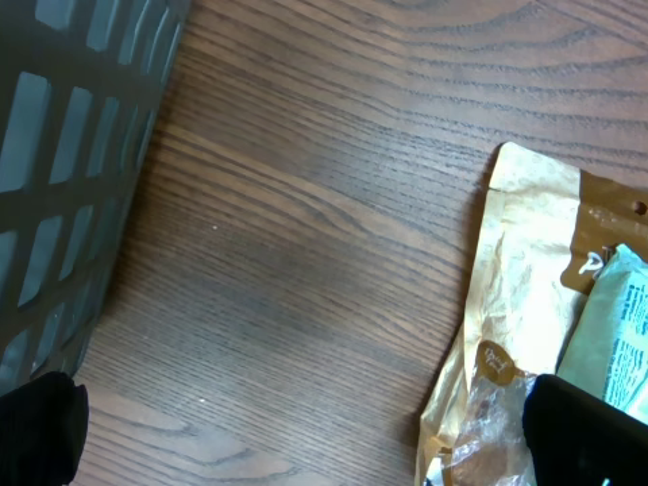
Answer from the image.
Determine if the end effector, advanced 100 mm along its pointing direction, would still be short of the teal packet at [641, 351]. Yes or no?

no

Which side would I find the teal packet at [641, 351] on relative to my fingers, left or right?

right

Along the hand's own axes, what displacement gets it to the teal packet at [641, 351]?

right by 157 mm, down by 56 mm, forward by 82 mm

